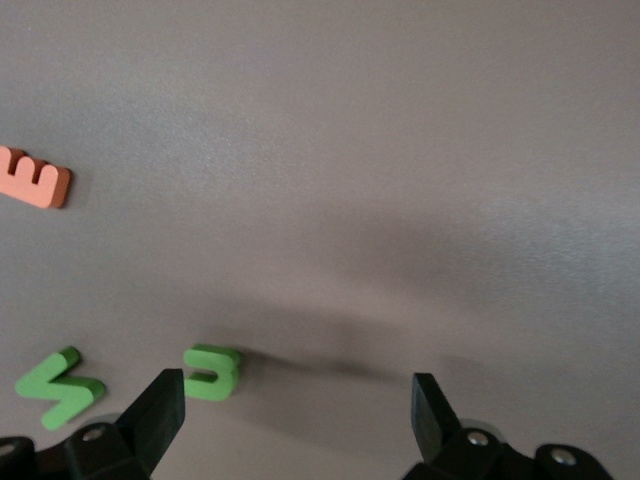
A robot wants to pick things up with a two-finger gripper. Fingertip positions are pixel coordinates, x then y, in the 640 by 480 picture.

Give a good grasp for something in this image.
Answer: [[167, 365], [262, 374]]

